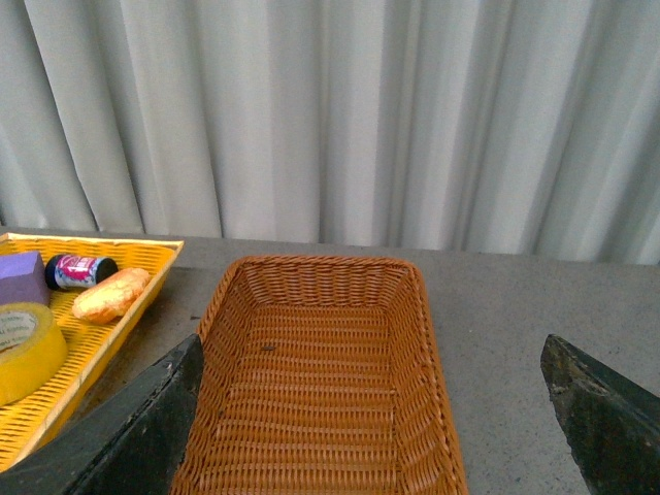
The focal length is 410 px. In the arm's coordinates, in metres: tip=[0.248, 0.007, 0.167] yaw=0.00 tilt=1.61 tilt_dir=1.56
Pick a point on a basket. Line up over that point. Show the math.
Basket: at (324, 397)
Where the gripper would land: below the picture
Offset right in the picture ~ -0.018 m
Offset up in the picture ~ 0.216 m
Picture right, in the arm's axes = (cos(yaw), sin(yaw)) = (cos(0.00), sin(0.00)) = (1.000, 0.000)
Picture up, in the arm's axes = (-sin(yaw), cos(yaw)) = (0.000, 1.000)
Move = offset right * picture right + offset up * picture up = -0.018 * (1.000, 0.000) + 0.216 * (0.000, 1.000) = (-0.018, 0.216) m
New position = tip + move = (0.248, 0.007) + (-0.018, 0.216) = (0.230, 0.223) m
Length of the move = sqrt((-0.018)**2 + 0.216**2) = 0.217 m
Lined up before the move (within 0.02 m)? 0.217 >= 0.02, so no
